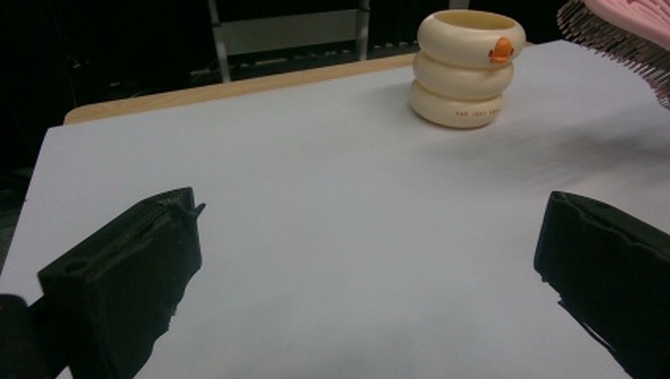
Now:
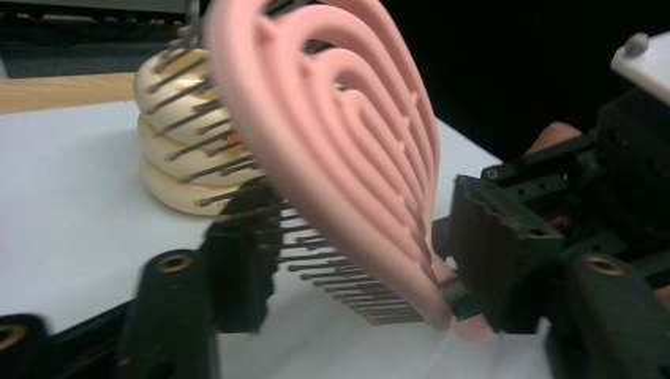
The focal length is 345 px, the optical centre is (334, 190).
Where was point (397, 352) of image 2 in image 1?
[650, 216]
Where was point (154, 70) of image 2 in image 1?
[437, 19]
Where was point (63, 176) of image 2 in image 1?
[361, 109]
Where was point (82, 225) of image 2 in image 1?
[384, 132]
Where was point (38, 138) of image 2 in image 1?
[339, 92]
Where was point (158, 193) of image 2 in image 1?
[427, 112]
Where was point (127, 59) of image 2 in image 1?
hidden
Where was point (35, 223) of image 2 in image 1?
[358, 130]
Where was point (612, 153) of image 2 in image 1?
out of view
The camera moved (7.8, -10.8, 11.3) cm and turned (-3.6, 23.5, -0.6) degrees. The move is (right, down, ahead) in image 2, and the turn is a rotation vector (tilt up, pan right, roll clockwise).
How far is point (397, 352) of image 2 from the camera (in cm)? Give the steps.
Same point in image 1: (650, 216)
Lens distortion: small
Without the rotation = (650, 216) rotated by (3.6, -23.5, 0.6) degrees = (452, 193)
Shift in y = 193 − 352 = -159 px
Pixels from centre = 193 − 190 = 3 px
Depth = (focal length × move down − pixels from centre × move ahead) ÷ shift = (345 × (-10.8) − 3 × 11.3) ÷ (-159) = (-3726 − 33.9) ÷ (-159) = -3759.9 ÷ (-159) = 23.6 cm
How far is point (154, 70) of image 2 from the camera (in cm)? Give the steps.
Same point in image 1: (437, 19)
Lens distortion: small
Without the rotation = (437, 19) rotated by (3.6, -23.5, 0.6) degrees = (295, -2)
Shift in x = 295 − 154 = 141 px
Pixels from centre = 295 − 334 = -39 px
Depth = (focal length × move right − pixels from centre × move ahead) ÷ shift = (345 × 7.8 − (-39) × 11.3) ÷ 141 = (2691 − (-440.7)) ÷ 141 = 3131.7 ÷ 141 = 22.2 cm
